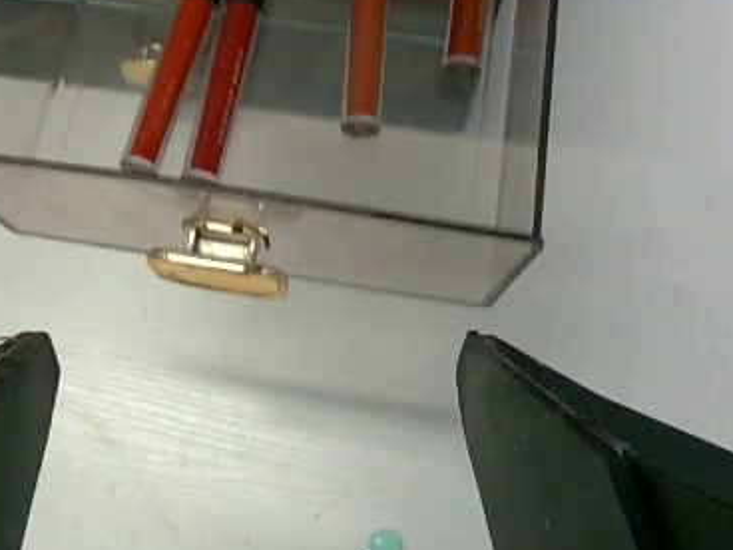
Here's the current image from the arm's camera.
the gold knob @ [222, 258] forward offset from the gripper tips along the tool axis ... 0.05 m
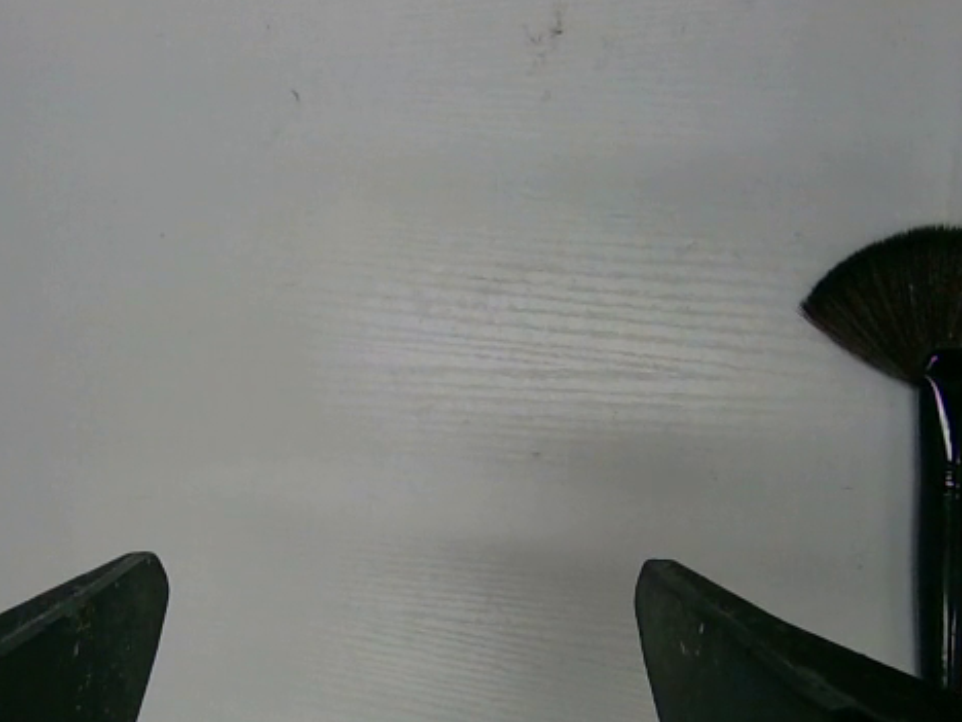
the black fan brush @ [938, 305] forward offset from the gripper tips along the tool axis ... 0.12 m
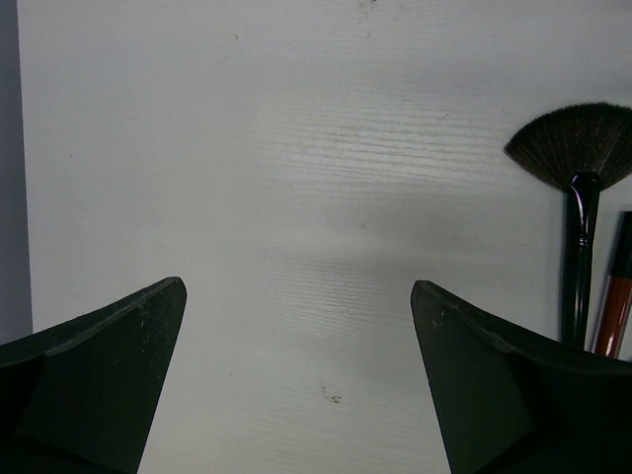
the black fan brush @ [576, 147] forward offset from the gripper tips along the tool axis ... 0.10 m
